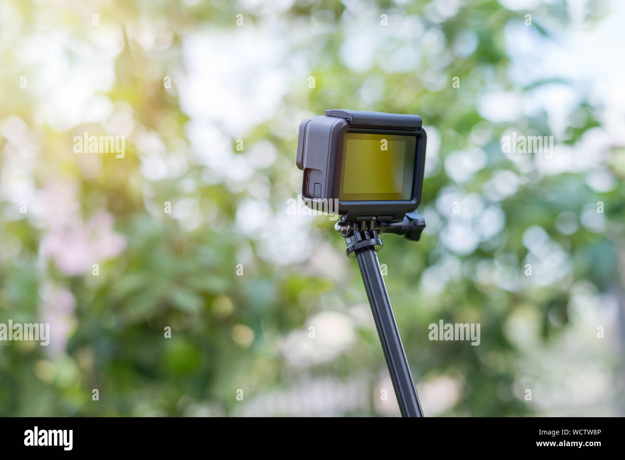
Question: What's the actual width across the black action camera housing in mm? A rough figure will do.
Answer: That'd be about 71 millimetres.

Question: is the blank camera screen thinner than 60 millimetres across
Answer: Yes

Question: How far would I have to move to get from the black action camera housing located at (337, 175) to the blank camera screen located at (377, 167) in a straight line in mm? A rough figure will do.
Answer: It's about 34 millimetres.

